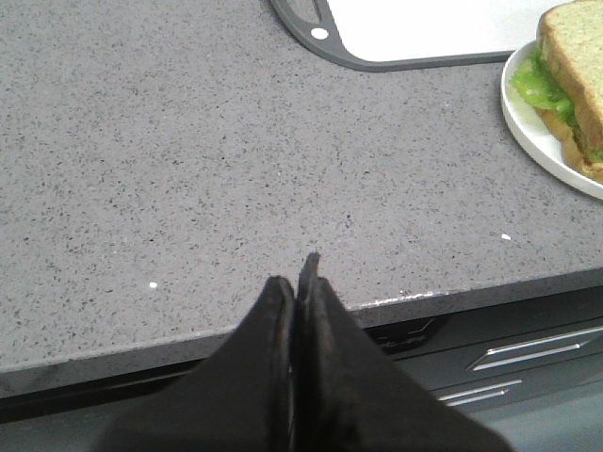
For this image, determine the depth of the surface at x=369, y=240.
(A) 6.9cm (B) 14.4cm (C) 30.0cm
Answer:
C
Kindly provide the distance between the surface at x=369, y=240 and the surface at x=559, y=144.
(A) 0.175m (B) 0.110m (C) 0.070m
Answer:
A
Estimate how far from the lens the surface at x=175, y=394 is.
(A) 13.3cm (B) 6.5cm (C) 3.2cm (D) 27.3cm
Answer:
B
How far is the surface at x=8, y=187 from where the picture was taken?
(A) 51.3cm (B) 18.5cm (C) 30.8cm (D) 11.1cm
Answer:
C
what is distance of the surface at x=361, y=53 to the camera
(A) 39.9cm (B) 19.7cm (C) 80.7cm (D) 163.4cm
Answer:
A
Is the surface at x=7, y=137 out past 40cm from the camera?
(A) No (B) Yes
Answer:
A
